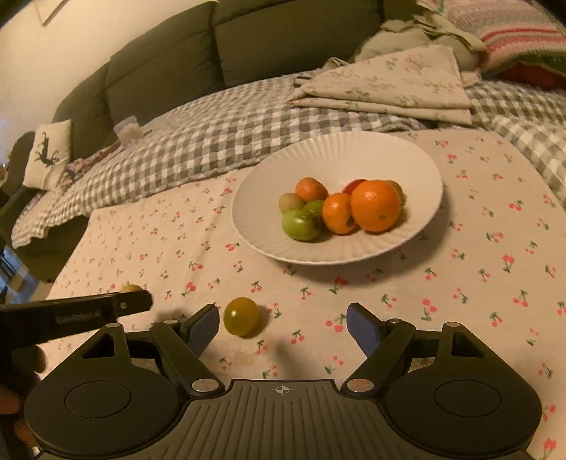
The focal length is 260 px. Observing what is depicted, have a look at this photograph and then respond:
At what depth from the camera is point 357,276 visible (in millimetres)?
216

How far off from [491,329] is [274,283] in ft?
0.619

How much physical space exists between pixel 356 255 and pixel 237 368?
0.125 m

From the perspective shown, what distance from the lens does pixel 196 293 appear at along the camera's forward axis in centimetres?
25.8

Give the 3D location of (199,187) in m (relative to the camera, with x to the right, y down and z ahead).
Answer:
(-0.141, -0.095, 0.416)

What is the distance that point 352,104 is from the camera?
0.356 metres

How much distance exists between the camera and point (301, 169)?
1.040 ft

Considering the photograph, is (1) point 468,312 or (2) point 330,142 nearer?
(1) point 468,312

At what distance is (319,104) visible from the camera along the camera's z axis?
0.377m

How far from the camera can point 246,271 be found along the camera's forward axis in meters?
0.259

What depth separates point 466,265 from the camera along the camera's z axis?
0.599ft

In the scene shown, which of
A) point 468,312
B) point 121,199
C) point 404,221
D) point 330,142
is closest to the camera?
point 468,312

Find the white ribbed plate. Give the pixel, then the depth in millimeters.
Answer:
(336,155), 313 millimeters

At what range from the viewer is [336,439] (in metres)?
0.040

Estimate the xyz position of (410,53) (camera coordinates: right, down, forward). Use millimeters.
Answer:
(248, -374, 372)

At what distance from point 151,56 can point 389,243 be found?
1.143 m

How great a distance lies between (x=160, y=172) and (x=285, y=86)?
0.383 meters
